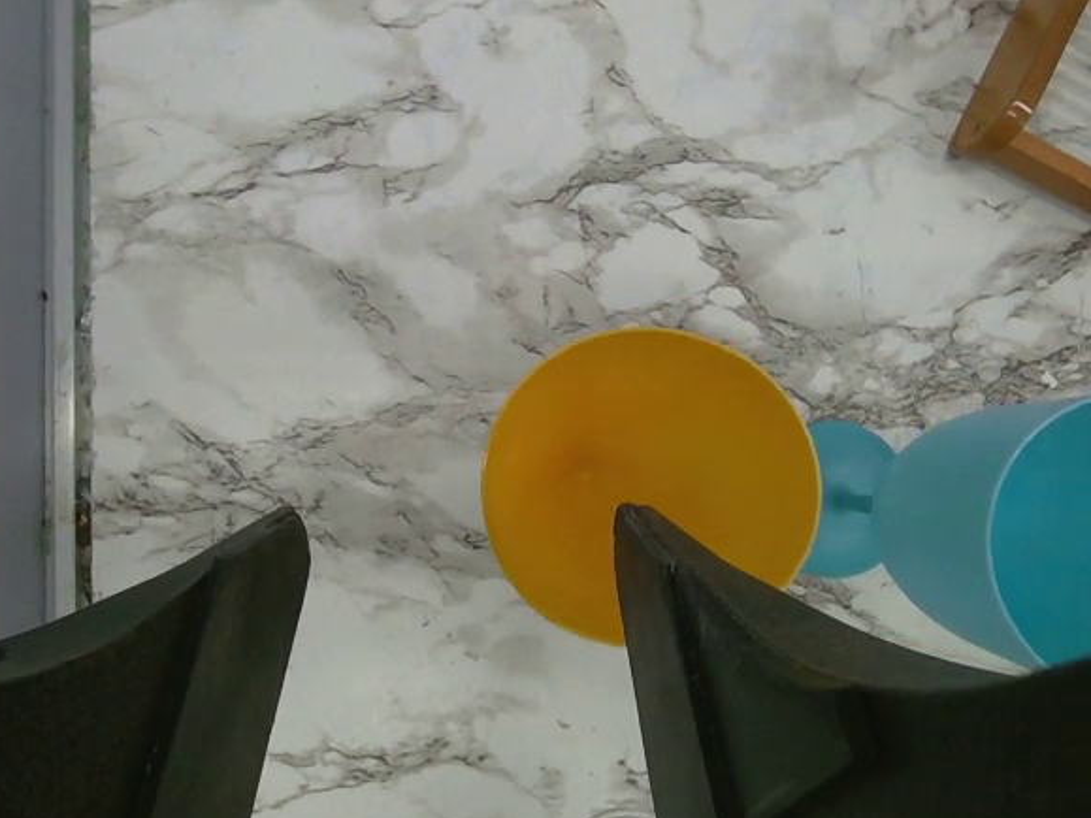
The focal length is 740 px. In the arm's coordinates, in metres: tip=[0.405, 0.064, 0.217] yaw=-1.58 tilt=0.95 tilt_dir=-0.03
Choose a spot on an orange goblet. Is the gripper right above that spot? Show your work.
Orange goblet: pixel (649, 477)
Going straight down, the gripper lands at: (462, 502)
Offset right in the image: about 0.070 m
Offset up in the image: about 0.010 m
Image right, in the arm's axes = (cos(yaw), sin(yaw)) = (cos(-1.58), sin(-1.58)) = (-0.009, -1.000)
Image up, in the arm's axes = (-sin(yaw), cos(yaw)) = (1.000, -0.009)
Move = offset right * image right + offset up * image up = 0.070 * (-0.009, -1.000) + 0.010 * (1.000, -0.009) = (0.009, -0.070) m
Target = tip + move = (0.405, 0.064) + (0.009, -0.070) = (0.414, -0.006) m
Length of the move = sqrt(0.009^2 + (-0.070)^2) = 0.071 m
Lined up (within 0.02 m)? 0.071 >= 0.02, so no
